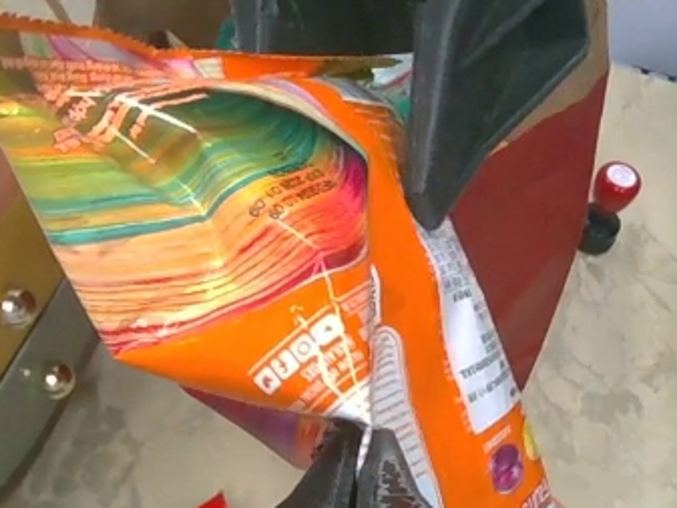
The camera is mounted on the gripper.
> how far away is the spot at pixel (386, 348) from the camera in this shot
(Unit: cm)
Approximately 15.1 centimeters
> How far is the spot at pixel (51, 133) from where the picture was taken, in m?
Approximately 0.138 meters
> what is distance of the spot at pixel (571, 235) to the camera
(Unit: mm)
Approximately 433 millimeters
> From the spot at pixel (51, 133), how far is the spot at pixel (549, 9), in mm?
Approximately 133 millimeters
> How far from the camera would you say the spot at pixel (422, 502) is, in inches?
Approximately 4.0 inches
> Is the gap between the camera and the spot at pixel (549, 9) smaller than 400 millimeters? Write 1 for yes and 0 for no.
1
